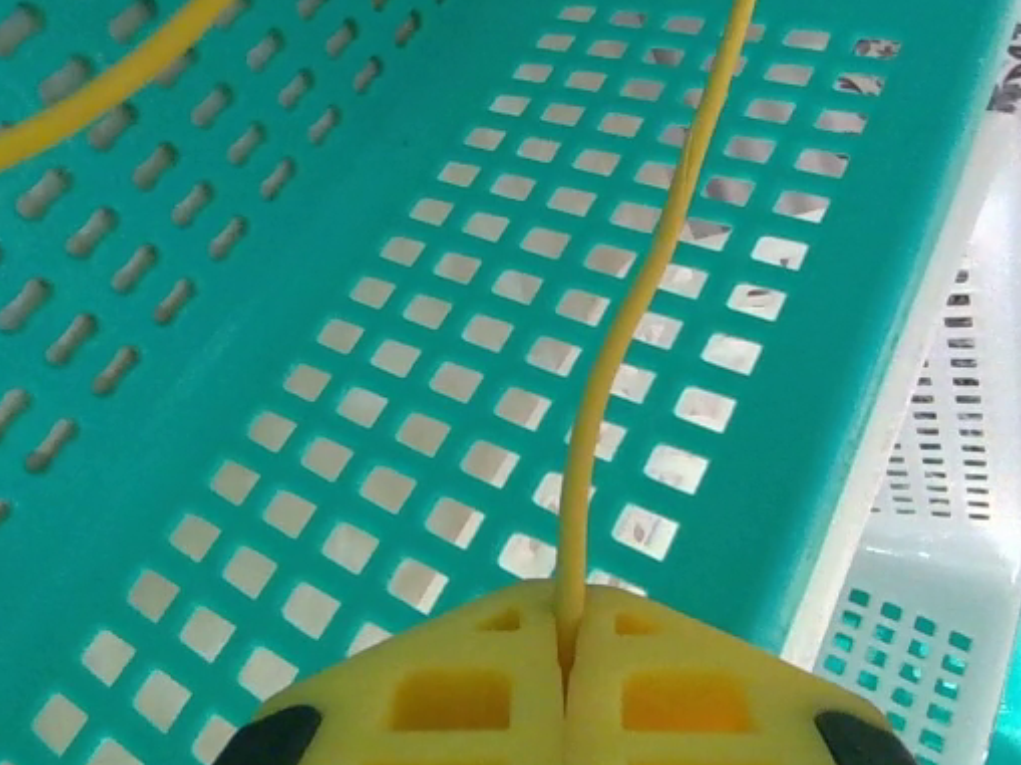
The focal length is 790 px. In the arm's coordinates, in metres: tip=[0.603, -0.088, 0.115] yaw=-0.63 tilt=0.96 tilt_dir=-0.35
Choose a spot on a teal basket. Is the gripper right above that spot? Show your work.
Teal basket: pixel (265, 338)
Going straight down, the gripper lands at: (312, 515)
Error right in the image ≈ 0.014 m (as if seen from straight overhead; perspective puts the point's pixel left of the landing spot)
Error up in the image ≈ 0.021 m
Image right, in the arm's axes = (cos(yaw), sin(yaw)) = (cos(-0.63), sin(-0.63)) = (0.808, -0.589)
Image up, in the arm's axes = (-sin(yaw), cos(yaw)) = (0.589, 0.808)
Move = error right · image right + error up · image up = 0.014 · (0.808, -0.589) + 0.021 · (0.589, 0.808) = (0.024, 0.009) m
Target = tip + move = (0.603, -0.088) + (0.024, 0.009) = (0.627, -0.079) m
Length of the move = √(0.024² + 0.009²) = 0.026 m
Lined up (within 0.02 m)? 0.026 ≥ 0.02, so no
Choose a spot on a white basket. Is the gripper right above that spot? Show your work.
White basket: pixel (921, 631)
Going straight down, the gripper lands at: (312, 515)
Error right in the image ≈ 0.261 m
Error up in the image ≈ -0.140 m
Image right, in the arm's axes = (cos(yaw), sin(yaw)) = (cos(-0.63), sin(-0.63)) = (0.808, -0.589)
Image up, in the arm's axes = (-sin(yaw), cos(yaw)) = (0.589, 0.808)
Move = error right · image right + error up · image up = 0.261 · (0.808, -0.589) + (-0.140) · (0.589, 0.808) = (0.128, -0.267) m
Target = tip + move = (0.603, -0.088) + (0.128, -0.267) = (0.731, -0.355) m
Length of the move = √(0.128² + (-0.267)²) = 0.296 m
Lined up (within 0.02 m)? 0.296 ≥ 0.02, so no
